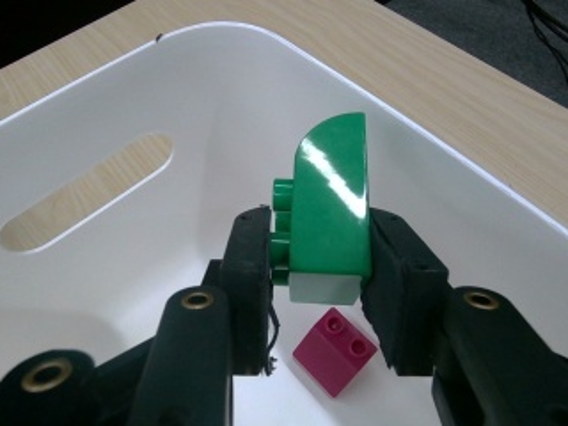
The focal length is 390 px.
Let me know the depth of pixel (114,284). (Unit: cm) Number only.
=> 22.2
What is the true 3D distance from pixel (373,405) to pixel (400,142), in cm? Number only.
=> 15.3
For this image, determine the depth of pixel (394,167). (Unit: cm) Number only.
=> 13.6
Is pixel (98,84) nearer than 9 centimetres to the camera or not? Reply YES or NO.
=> NO
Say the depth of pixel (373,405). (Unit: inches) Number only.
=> 8.2
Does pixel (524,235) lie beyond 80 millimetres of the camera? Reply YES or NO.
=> YES
